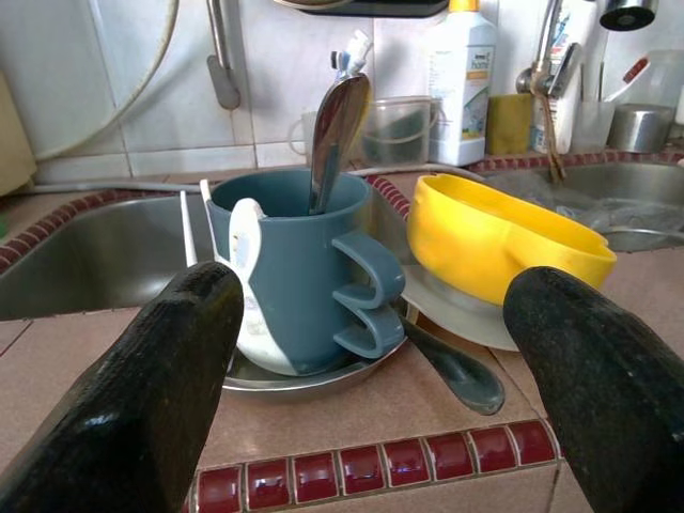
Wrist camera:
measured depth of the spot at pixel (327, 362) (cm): 21
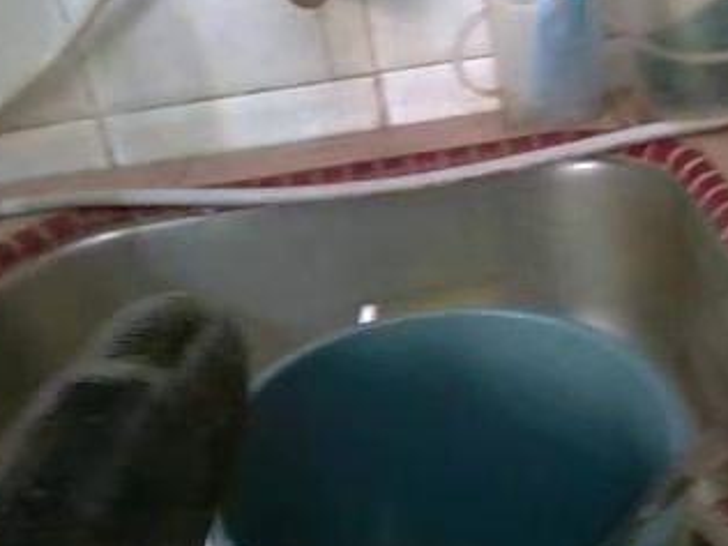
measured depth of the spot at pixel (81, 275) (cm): 57
